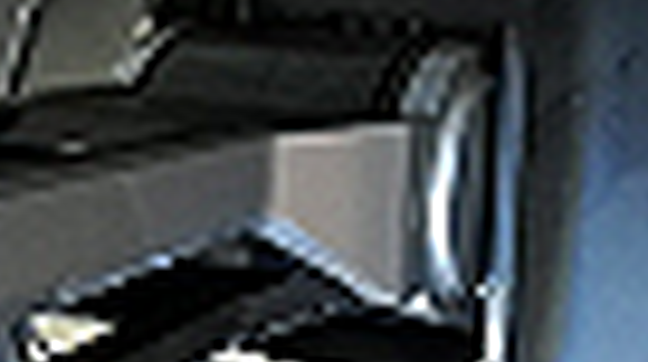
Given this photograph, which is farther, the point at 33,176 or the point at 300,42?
the point at 300,42

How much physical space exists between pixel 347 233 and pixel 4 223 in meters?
0.136

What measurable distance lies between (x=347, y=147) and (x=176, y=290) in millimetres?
75

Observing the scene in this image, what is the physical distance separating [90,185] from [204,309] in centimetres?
7.9

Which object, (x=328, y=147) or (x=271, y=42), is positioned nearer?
(x=328, y=147)

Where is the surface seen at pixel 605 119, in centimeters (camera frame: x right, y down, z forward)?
(13.4, -2.9, 38.3)

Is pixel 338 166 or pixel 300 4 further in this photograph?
pixel 300 4

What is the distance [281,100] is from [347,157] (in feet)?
0.255

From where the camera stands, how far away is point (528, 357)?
1.344ft

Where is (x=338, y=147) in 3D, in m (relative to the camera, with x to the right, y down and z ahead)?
(0.006, -0.012, 0.296)

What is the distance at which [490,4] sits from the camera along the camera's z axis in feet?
1.438

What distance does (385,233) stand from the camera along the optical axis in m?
0.325

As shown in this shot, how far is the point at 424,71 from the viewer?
0.355 meters

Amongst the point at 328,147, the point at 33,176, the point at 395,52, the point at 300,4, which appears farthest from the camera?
the point at 300,4

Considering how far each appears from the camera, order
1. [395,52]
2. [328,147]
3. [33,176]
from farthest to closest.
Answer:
[395,52] → [328,147] → [33,176]

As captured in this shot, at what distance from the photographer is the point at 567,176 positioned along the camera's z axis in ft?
1.292

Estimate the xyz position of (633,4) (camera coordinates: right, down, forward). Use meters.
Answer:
(0.147, -0.083, 0.374)

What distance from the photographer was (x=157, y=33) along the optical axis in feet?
1.444

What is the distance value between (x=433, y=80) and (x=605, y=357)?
0.159m

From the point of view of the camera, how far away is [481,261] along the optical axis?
0.380 metres

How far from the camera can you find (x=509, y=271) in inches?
15.15

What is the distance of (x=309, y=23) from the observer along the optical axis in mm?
488

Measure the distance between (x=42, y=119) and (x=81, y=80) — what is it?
230 millimetres
